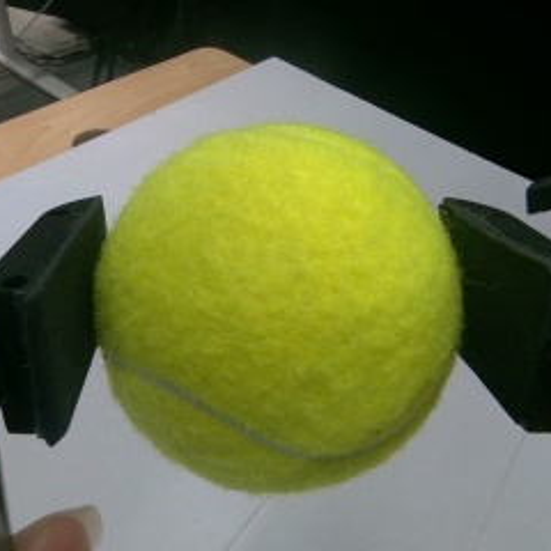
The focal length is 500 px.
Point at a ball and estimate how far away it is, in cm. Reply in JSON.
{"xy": [278, 301], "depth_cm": 6.0}
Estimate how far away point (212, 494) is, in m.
0.245
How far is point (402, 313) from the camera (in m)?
0.064
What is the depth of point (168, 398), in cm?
6.7
